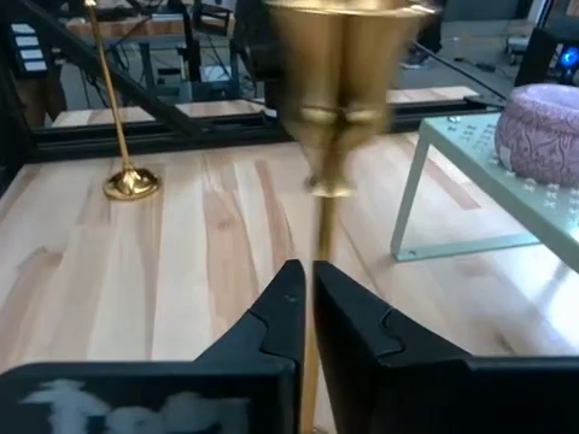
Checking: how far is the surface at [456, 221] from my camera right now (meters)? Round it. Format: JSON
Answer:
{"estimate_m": 0.41}
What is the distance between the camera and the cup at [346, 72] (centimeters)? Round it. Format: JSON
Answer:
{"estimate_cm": 9}
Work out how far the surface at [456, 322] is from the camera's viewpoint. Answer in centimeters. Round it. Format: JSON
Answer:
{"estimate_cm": 31}
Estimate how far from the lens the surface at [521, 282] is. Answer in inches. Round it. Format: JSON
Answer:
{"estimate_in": 14}
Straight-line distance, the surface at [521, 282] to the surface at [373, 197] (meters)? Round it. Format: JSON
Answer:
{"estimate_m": 0.17}
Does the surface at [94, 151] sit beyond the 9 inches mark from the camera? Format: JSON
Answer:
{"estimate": true}
